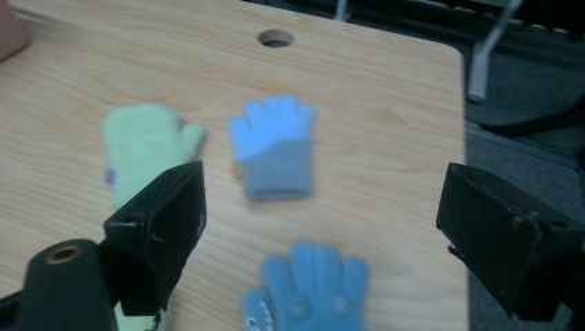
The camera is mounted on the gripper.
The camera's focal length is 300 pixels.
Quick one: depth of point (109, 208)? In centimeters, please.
The depth of point (109, 208) is 24.3 centimeters.

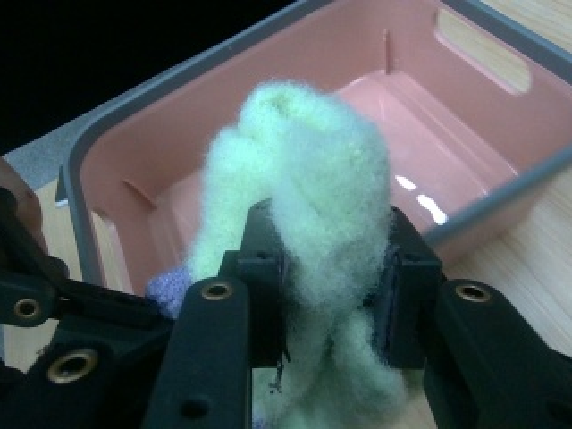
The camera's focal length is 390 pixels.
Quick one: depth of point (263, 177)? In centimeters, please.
The depth of point (263, 177) is 8.6 centimeters.

